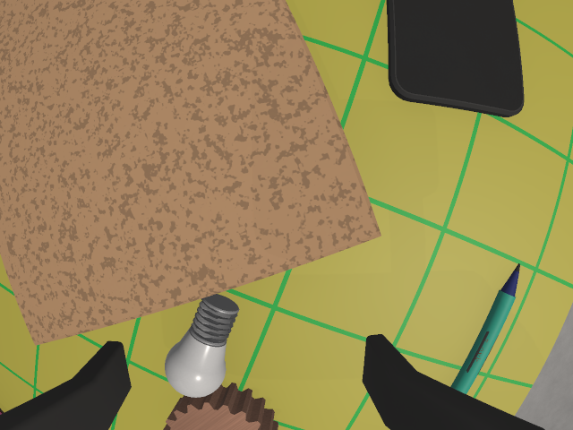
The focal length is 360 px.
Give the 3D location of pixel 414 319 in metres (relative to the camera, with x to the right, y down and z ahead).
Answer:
(0.059, 0.048, 0.153)

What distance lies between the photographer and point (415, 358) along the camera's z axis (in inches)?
6.07

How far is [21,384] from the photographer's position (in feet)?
0.551

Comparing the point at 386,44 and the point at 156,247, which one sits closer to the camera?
the point at 156,247

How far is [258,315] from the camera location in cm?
15.6

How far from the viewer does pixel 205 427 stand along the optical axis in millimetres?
140

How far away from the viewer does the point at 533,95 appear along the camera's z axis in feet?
0.469

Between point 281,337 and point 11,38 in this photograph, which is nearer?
point 11,38

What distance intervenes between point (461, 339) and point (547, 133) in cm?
11.1

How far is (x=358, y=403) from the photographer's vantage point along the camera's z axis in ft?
0.515

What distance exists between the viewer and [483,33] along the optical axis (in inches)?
5.29

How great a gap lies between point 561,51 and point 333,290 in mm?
178

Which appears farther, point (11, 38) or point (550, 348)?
point (550, 348)

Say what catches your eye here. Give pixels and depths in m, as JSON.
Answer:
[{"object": "box", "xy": [153, 154], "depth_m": 0.063}, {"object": "pen", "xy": [487, 334], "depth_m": 0.144}, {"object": "bulb", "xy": [202, 348], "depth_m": 0.135}]

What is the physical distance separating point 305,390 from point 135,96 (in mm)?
149

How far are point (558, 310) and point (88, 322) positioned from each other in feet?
0.684

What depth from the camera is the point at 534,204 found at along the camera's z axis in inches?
5.77

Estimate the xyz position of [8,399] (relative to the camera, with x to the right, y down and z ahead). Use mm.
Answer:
(-189, 129, 170)
